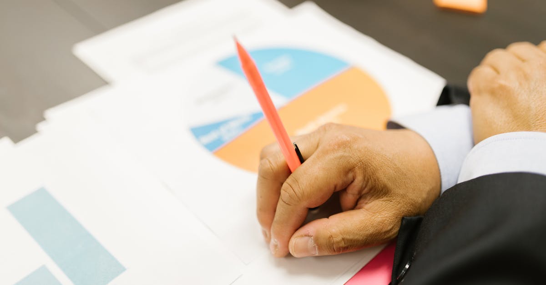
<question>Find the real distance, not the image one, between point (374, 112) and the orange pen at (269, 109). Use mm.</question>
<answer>166 millimeters</answer>
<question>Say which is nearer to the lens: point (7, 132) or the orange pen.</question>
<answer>The orange pen</answer>
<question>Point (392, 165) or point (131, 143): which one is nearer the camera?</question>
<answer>Point (392, 165)</answer>
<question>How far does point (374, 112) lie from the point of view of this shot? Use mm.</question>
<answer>508 millimeters</answer>
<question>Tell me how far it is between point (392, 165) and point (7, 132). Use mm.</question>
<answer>284 millimeters</answer>
